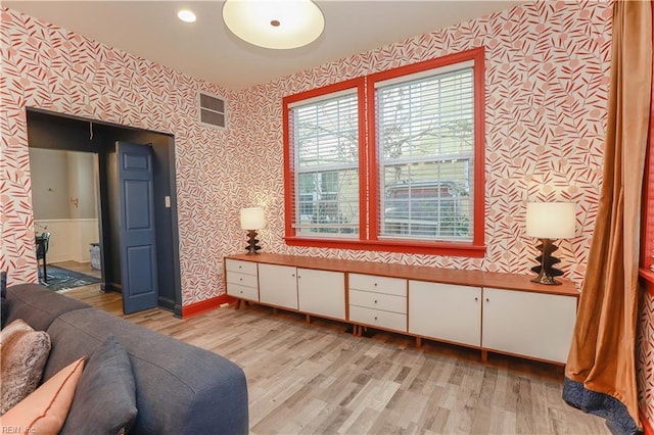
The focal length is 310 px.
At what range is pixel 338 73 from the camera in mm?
3389

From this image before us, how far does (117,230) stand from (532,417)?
5.11 meters

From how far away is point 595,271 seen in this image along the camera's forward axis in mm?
1926

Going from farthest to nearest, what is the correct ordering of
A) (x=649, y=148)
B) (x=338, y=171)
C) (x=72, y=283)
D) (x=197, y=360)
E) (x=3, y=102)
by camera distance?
(x=72, y=283) > (x=338, y=171) > (x=3, y=102) > (x=649, y=148) > (x=197, y=360)

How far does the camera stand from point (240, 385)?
1.04 m

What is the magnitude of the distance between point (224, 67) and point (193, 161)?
3.75 ft

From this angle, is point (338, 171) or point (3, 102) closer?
point (3, 102)

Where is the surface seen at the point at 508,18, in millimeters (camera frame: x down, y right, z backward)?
(-1665, 1519, -2561)

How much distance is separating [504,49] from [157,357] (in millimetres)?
3214

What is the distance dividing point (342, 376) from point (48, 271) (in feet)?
22.0

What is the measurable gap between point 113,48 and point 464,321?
160 inches

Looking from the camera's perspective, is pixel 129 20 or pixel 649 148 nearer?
pixel 649 148

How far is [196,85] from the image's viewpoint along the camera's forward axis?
12.2 ft

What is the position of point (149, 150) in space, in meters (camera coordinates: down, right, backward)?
(-0.84, -2.22, -3.83)

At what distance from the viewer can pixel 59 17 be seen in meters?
2.52

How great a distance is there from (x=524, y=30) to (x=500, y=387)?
9.09ft

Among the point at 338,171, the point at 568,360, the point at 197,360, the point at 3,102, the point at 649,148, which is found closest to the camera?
the point at 197,360

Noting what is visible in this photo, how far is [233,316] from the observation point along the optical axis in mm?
3590

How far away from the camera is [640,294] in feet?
5.74

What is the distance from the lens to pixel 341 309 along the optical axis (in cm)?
300

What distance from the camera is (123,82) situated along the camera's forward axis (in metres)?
3.06

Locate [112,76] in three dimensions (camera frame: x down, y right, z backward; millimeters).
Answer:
(-1384, -2093, -2988)

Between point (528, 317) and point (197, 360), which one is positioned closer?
point (197, 360)
